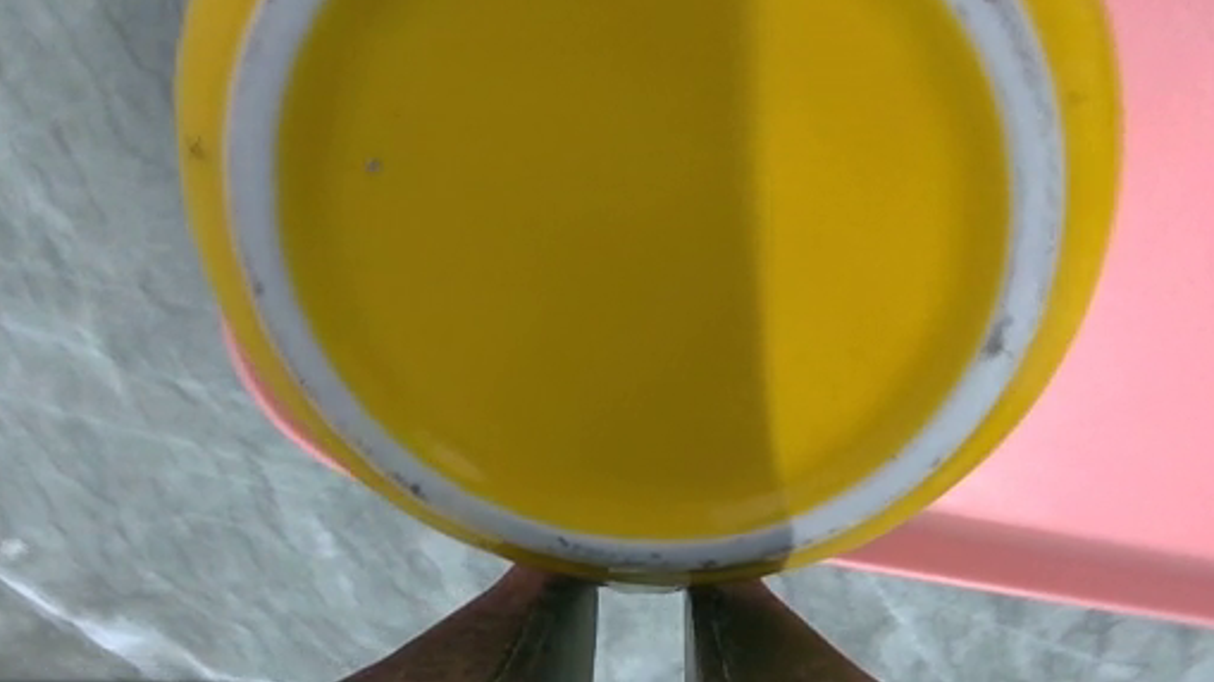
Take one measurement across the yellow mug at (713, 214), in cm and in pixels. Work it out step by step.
True size ~ 8.3 cm
Endpoints: (191, 214), (1110, 214)
Size in the image = 1110 - 191 = 919 px
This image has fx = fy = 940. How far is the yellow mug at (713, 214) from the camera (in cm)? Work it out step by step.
Distance = focal length * true size / size in the image = 940 * 8.3 / 919 = 8.5 cm
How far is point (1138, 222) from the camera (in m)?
0.17
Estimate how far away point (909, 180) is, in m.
0.08
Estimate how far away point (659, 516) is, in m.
0.10
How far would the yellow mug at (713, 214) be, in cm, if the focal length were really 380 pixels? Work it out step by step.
Distance = focal length * true size / size in the image = 380 * 8.3 / 919 = 3.4 cm
